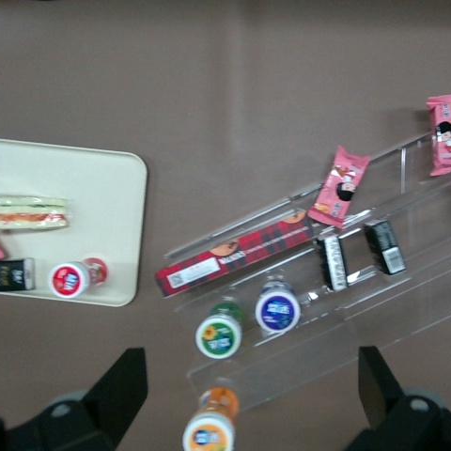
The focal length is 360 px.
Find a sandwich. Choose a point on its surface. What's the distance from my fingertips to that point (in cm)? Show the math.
Where the fingertips would meet: pixel (255, 350), depth ≈ 15.5 cm
Sandwich: pixel (21, 211), depth ≈ 57.7 cm
Forward = object depth - fingertip depth = 57.7 - 15.5 = 42.2 cm
Right of the fingertips ≈ -40.4 cm
Down from the fingertips ≈ -7.6 cm
Straight-line distance = √(forward² + right² + down²) = √(42.2² + (-40.4)² + (-7.6)²) = 58.9 cm
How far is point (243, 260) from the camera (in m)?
0.520
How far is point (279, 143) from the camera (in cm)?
62.1
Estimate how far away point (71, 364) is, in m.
0.637
